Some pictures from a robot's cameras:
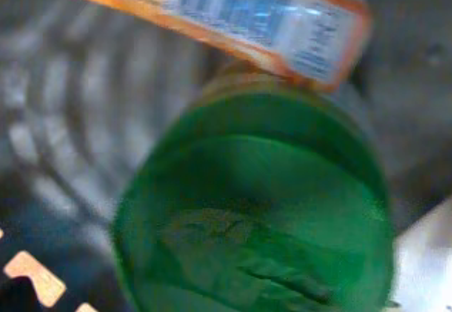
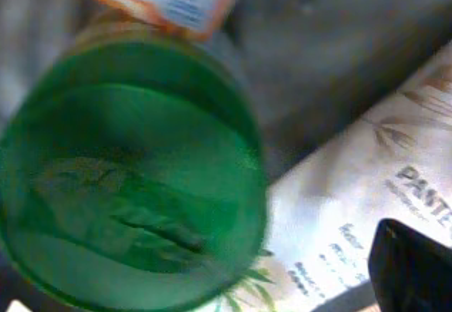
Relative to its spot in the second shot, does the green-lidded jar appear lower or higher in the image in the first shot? Lower.
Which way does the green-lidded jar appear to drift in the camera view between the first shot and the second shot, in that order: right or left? Left.
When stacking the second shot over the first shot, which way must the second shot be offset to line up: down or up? Down.
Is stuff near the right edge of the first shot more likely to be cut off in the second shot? No.
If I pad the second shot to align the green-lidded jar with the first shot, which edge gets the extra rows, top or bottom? Top.
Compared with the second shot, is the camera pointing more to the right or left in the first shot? Left.
